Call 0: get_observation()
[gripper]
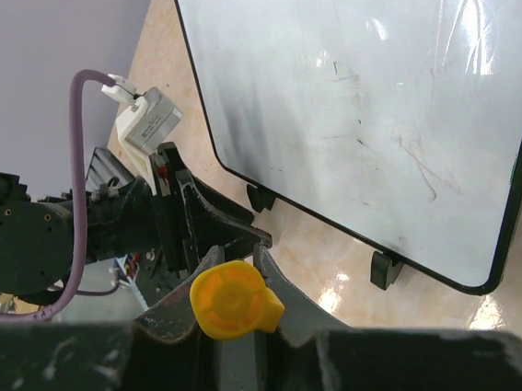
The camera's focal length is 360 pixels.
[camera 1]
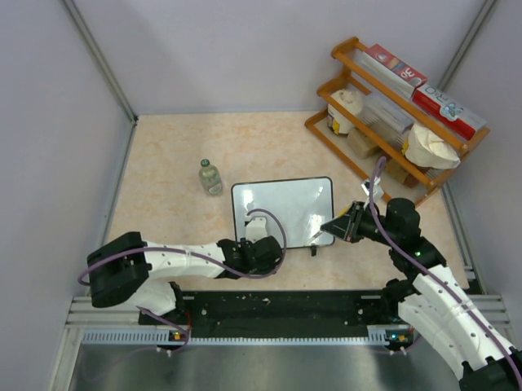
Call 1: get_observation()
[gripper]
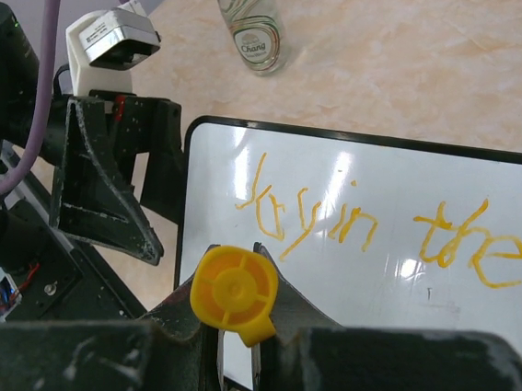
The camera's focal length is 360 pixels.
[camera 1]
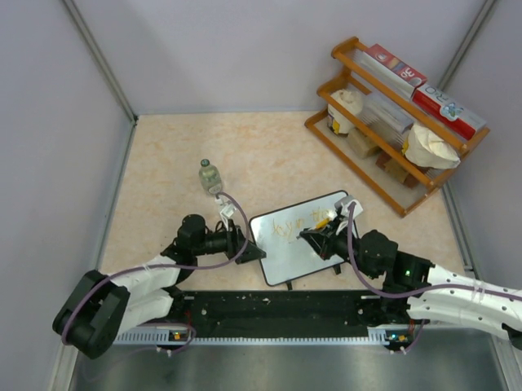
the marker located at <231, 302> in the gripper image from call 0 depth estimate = 8 centimetres
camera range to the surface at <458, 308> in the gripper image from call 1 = 20 centimetres
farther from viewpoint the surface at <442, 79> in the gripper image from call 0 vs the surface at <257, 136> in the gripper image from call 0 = the surface at <257, 136> in the gripper image from call 0
